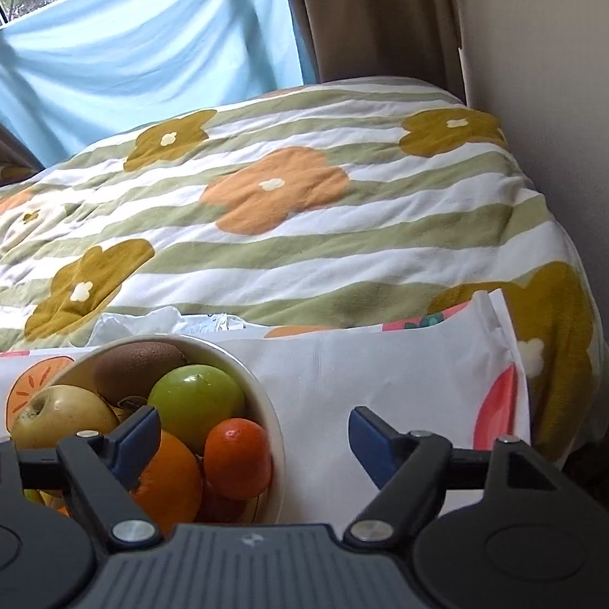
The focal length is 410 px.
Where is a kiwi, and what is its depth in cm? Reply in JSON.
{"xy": [126, 372], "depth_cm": 24.4}
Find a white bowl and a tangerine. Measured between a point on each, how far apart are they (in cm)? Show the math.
White bowl: pixel (196, 350), depth ≈ 25.2 cm
Tangerine: pixel (238, 468), depth ≈ 17.1 cm
Gap across the image ≈ 5.5 cm
Depth gap = 25.2 - 17.1 = 8.1 cm
Distance = √(gap across the image² + depth gap²) = √(5.5² + 8.1²) = 9.8 cm
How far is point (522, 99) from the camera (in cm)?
69.2
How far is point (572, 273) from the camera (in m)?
0.400
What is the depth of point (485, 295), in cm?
21.8
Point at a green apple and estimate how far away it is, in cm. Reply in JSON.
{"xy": [60, 411], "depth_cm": 21.2}
